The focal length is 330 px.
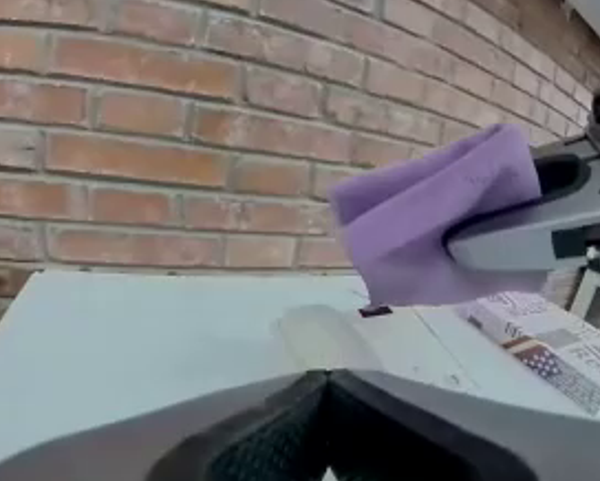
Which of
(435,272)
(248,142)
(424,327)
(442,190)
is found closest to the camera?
(442,190)

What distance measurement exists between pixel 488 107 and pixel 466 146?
1.822 feet

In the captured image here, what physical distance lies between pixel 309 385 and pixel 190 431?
0.151ft

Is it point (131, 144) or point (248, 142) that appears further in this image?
point (248, 142)

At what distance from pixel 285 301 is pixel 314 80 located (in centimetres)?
31.7

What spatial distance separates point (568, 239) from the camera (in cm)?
13.7

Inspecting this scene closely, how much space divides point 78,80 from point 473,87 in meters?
0.651

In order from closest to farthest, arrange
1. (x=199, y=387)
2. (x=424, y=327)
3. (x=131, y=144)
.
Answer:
(x=199, y=387), (x=424, y=327), (x=131, y=144)

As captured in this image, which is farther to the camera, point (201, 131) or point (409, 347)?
point (201, 131)

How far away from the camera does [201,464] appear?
5.5 cm

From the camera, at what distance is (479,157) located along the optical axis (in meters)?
0.156

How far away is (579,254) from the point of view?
0.454 feet

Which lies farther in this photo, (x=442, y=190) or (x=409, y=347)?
(x=409, y=347)

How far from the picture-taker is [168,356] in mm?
316

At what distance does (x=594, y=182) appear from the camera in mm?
135

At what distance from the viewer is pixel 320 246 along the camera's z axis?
54.6cm

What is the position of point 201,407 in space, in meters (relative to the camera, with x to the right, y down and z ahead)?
(-0.026, 0.044, 0.082)

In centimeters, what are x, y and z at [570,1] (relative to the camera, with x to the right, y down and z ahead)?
(63.3, -55.3, 52.4)

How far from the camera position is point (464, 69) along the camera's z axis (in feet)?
1.745

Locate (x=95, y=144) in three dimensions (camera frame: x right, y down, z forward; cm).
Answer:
(-25.5, -11.5, 37.1)

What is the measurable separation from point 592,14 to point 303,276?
3.029ft

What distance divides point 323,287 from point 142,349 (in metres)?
0.287

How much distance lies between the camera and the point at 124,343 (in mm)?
318
